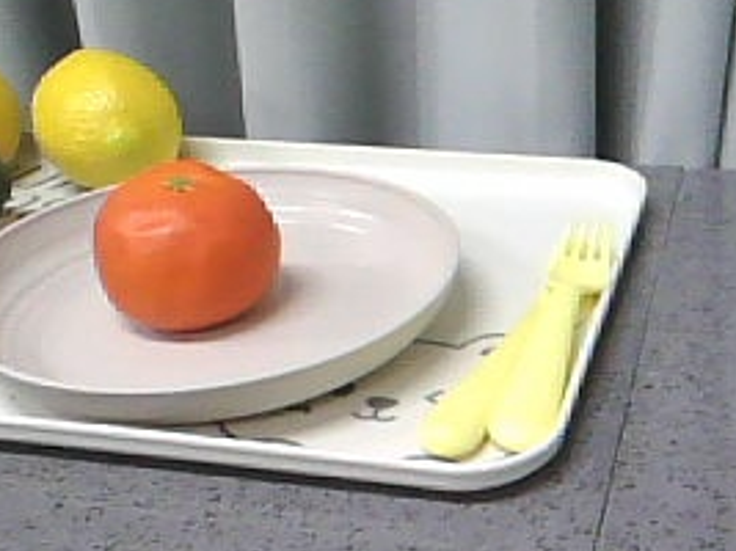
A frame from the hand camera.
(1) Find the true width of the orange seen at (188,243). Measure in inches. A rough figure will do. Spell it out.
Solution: three inches
